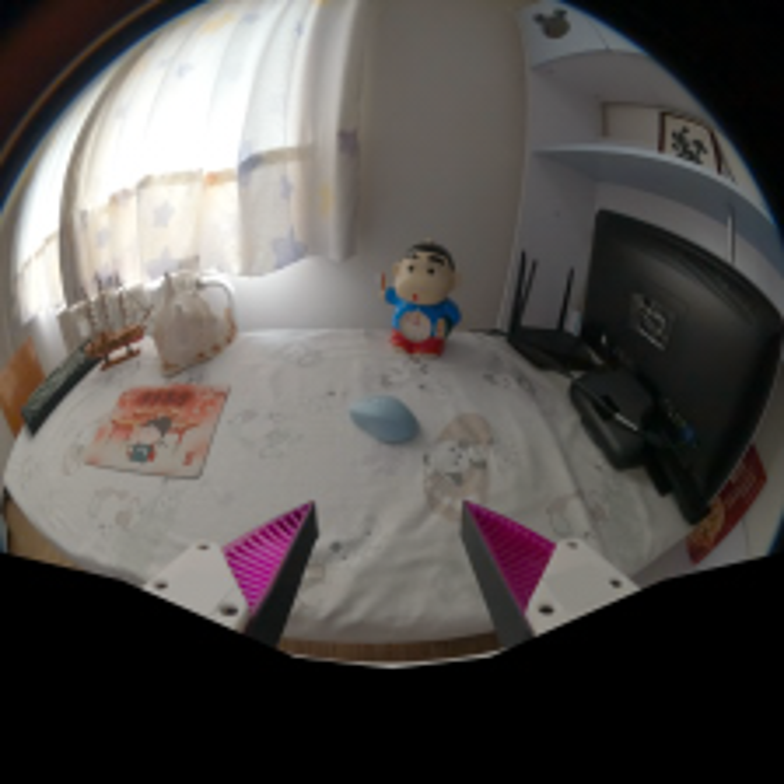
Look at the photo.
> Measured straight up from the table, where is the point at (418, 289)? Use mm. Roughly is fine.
About 142 mm
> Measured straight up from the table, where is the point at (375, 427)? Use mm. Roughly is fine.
About 16 mm
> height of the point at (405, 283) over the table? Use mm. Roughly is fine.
About 147 mm
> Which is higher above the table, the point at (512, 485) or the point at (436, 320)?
The point at (436, 320)
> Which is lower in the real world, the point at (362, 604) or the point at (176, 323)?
The point at (362, 604)
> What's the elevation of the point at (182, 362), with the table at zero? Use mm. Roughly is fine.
About 19 mm
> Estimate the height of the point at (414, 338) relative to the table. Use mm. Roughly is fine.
About 38 mm
